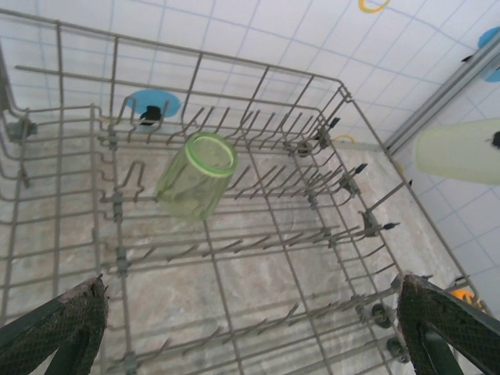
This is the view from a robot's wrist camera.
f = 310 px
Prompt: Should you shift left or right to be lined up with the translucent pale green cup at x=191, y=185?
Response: left

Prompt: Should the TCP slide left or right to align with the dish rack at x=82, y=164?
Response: left

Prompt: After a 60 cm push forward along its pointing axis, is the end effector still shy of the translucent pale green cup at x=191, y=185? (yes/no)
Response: no

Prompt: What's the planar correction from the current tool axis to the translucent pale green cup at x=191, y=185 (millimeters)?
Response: 67 to the left, 83 down

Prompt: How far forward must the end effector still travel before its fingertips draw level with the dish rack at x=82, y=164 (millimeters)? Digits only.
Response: 321

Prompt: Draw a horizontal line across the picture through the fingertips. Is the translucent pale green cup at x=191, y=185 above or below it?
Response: above

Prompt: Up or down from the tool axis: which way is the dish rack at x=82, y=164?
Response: down

